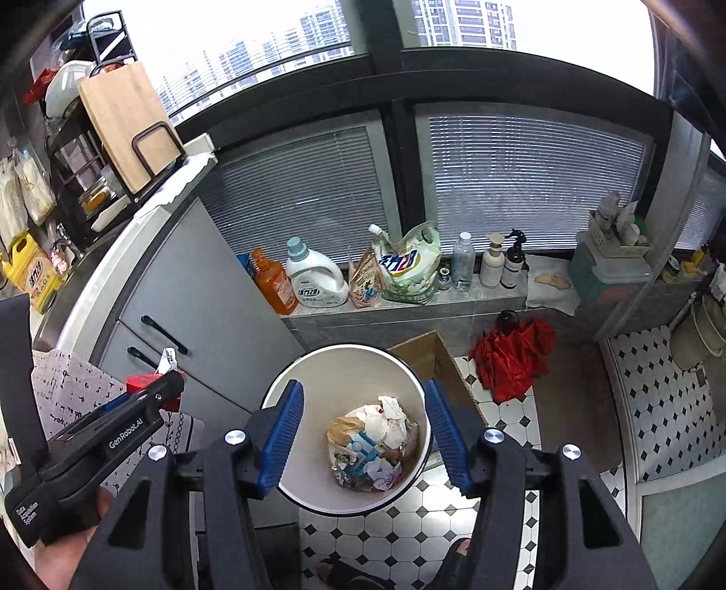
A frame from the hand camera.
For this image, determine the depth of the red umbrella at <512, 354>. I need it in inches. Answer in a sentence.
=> The distance between the lens and the red umbrella at <512, 354> is 33.2 inches.
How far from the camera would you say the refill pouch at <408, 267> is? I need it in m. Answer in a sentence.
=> The refill pouch at <408, 267> is at a depth of 0.720 metres.
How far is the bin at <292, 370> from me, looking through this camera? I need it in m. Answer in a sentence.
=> Seen from the camera, the bin at <292, 370> lies at a depth of 0.405 metres.
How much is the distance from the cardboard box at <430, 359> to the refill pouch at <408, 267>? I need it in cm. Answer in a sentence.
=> The Euclidean distance from the cardboard box at <430, 359> to the refill pouch at <408, 267> measures 25.9 centimetres.
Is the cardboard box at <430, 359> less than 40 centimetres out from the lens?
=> no
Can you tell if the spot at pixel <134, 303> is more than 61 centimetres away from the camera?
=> no
